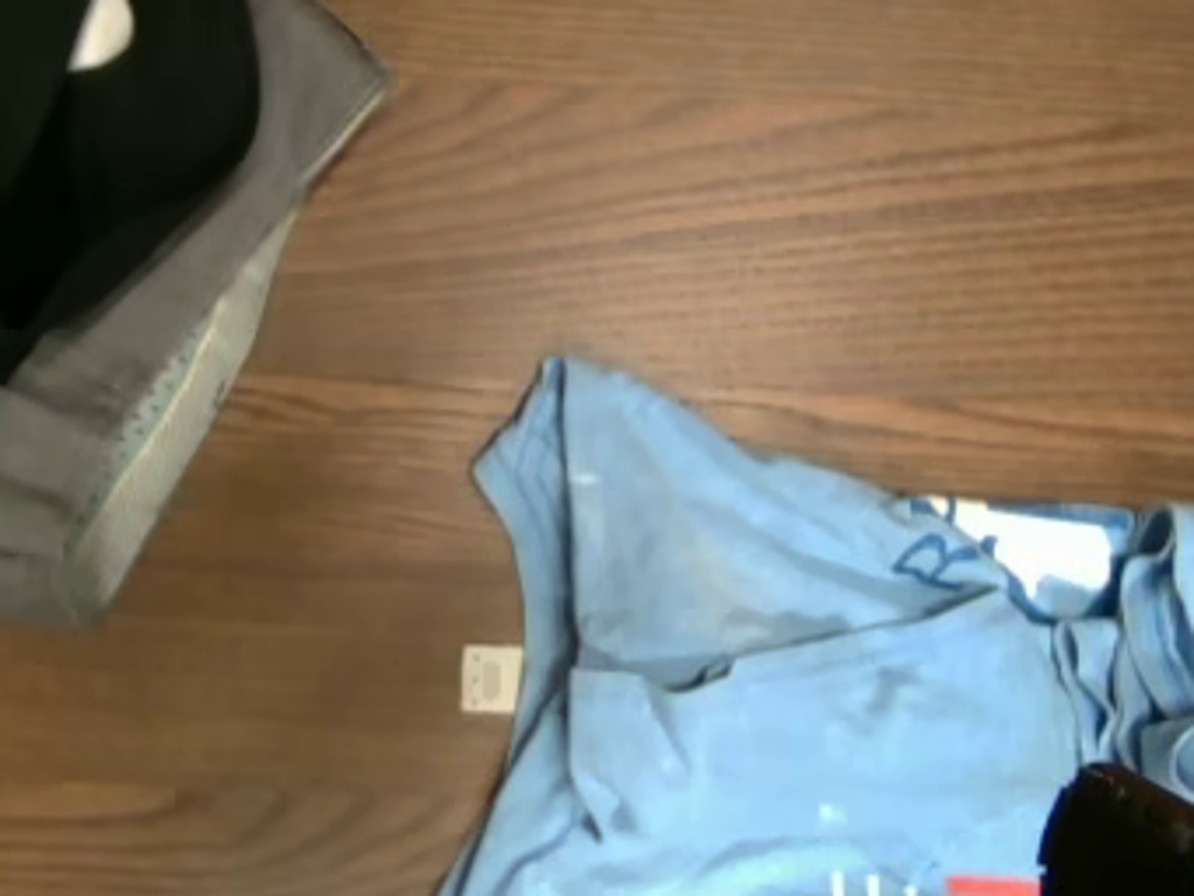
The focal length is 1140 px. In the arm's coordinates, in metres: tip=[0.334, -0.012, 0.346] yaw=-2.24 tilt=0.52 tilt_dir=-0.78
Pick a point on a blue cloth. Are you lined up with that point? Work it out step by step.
Blue cloth: pixel (835, 680)
Spot straight below the gripper: (454, 544)
Offset right in the image ≈ 0.142 m
Offset up in the image ≈ -0.049 m
Image right, in the arm's axes = (cos(yaw), sin(yaw)) = (cos(-2.24), sin(-2.24)) = (-0.620, -0.784)
Image up, in the arm's axes = (-sin(yaw), cos(yaw)) = (0.784, -0.620)
Move = offset right × image right + offset up × image up = 0.142 × (-0.620, -0.784) + (-0.049) × (0.784, -0.620) = (-0.126, -0.081) m
Goal = tip + move = (0.334, -0.012) + (-0.126, -0.081) = (0.208, -0.093) m
Distance to move = √((-0.126)² + (-0.081)²) = 0.150 m
Lined up (within 0.02 m)? 0.150 ≥ 0.02, so no
